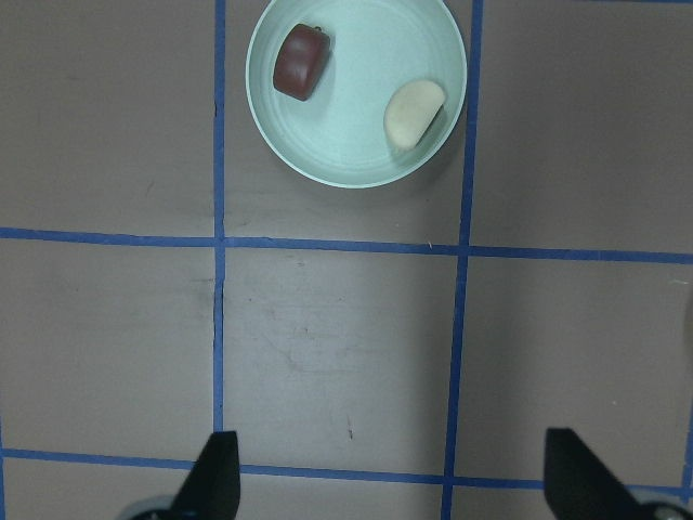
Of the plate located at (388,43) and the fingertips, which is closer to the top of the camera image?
The plate located at (388,43)
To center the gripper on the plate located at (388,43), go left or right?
Right
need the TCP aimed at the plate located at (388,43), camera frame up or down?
Up
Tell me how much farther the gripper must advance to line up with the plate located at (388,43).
33.1 centimeters
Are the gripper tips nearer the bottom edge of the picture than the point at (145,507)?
No
